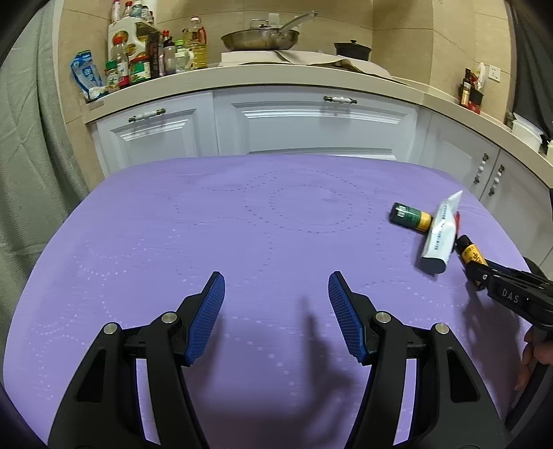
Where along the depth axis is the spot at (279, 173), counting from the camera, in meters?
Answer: It's roughly 0.322 meters from the lens.
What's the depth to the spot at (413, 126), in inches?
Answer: Depth: 28.0 inches.
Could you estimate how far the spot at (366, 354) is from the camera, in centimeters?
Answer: About 6.2 centimeters from the camera.
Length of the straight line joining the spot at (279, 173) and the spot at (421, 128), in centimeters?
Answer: roughly 78.5 centimeters
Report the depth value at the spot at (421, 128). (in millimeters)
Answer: 692 millimeters or so.
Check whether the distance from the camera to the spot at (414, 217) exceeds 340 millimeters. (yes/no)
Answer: no
